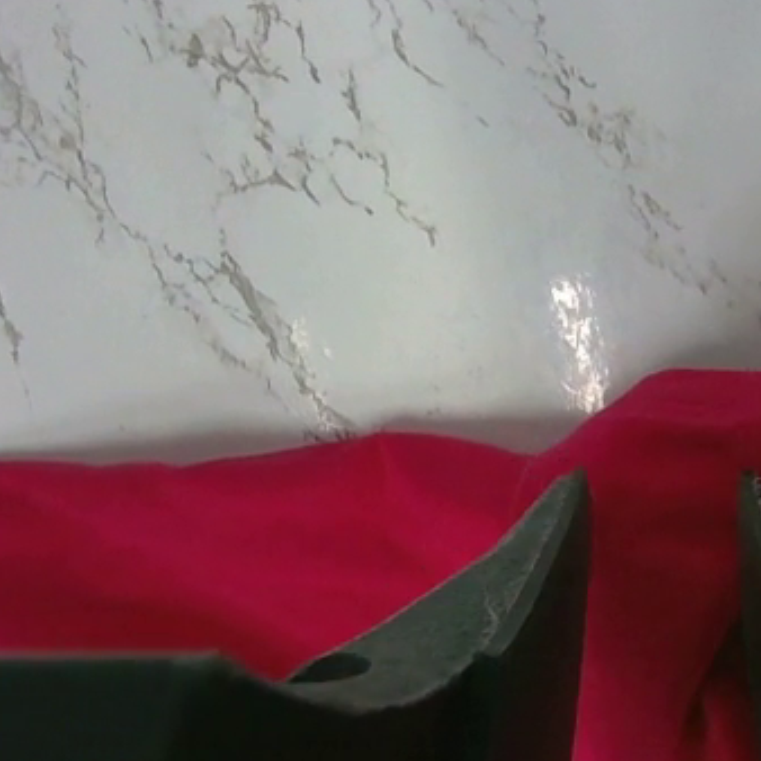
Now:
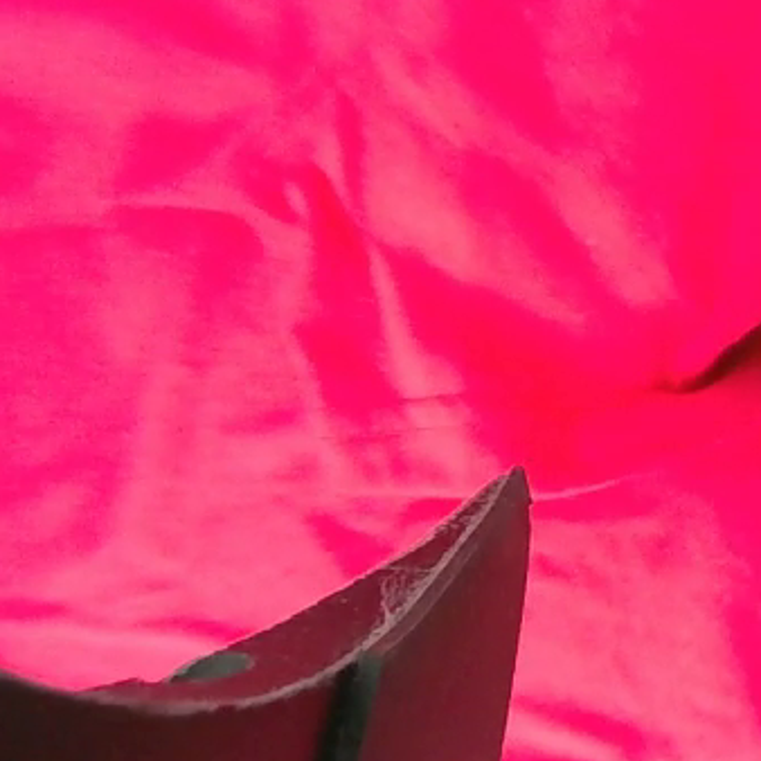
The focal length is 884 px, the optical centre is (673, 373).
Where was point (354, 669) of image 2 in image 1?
on the gripper
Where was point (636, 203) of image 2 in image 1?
hidden
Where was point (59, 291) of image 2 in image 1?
hidden
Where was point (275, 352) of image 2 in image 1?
hidden
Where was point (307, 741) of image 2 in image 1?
on the gripper
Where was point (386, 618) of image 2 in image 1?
on the gripper
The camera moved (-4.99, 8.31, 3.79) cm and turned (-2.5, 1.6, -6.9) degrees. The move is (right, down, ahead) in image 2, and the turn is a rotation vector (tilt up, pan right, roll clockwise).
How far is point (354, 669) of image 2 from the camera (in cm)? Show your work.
Same point in image 1: it moves with the camera, so can't triangulate
Depth by eye ≈ 7.3 cm
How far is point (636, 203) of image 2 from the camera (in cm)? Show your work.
Same point in image 1: hidden, so can't triangulate
Depth by eye ≈ 17.3 cm
